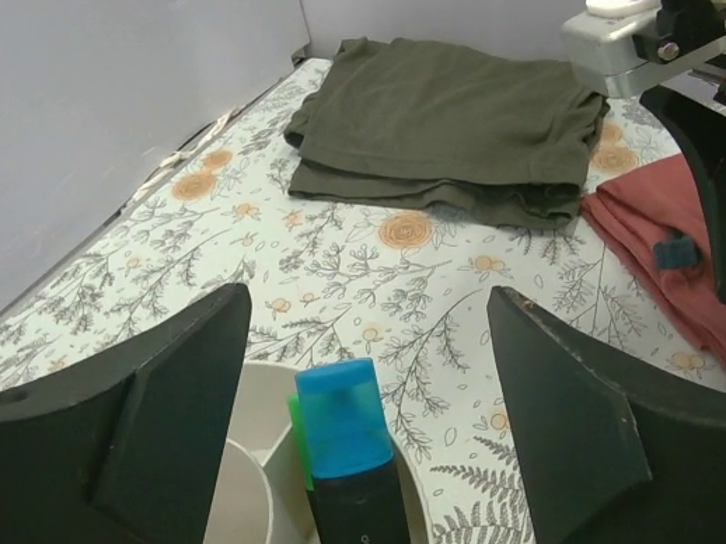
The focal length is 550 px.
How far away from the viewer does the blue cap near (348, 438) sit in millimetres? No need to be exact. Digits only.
172
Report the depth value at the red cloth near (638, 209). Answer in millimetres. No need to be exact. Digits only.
362
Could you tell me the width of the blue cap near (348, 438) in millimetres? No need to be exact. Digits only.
26
